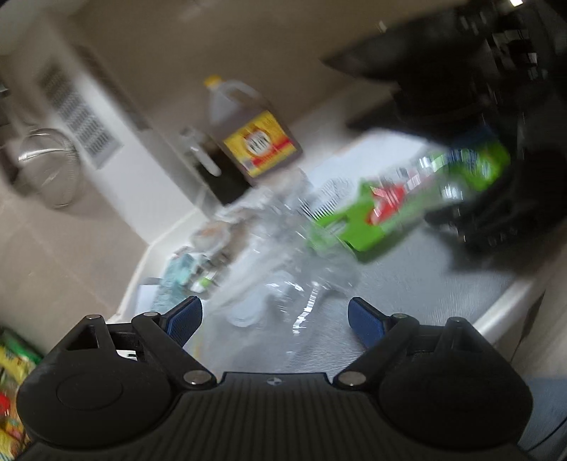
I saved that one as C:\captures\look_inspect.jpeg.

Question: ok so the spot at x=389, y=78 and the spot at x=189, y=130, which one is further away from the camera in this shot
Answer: The spot at x=189, y=130

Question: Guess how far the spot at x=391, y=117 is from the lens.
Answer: 42.7 centimetres

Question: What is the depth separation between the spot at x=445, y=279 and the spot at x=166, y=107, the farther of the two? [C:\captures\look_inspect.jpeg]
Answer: 41.0 centimetres

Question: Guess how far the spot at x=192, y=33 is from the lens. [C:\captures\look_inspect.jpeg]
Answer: 48.7 centimetres

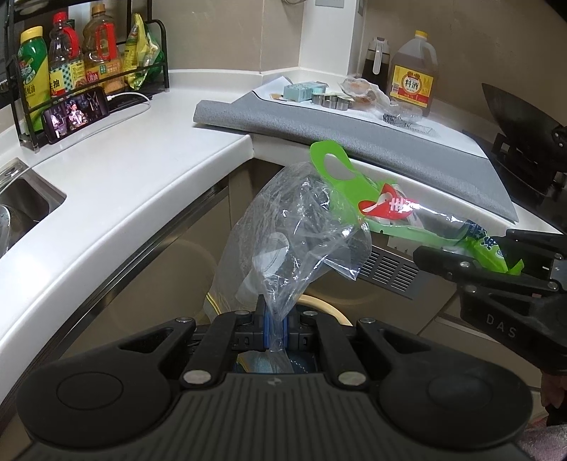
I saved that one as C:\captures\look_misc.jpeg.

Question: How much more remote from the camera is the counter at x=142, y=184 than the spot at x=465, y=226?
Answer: 10.5 centimetres

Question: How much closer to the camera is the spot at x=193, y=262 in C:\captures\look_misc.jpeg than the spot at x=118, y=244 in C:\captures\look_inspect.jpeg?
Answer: 11.1 centimetres

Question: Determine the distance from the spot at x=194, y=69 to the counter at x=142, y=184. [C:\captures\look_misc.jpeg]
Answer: 51.6 centimetres

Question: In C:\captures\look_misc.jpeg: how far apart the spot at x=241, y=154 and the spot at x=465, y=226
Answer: 30.0 centimetres

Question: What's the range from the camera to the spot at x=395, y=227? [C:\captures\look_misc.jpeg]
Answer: 17.2 centimetres

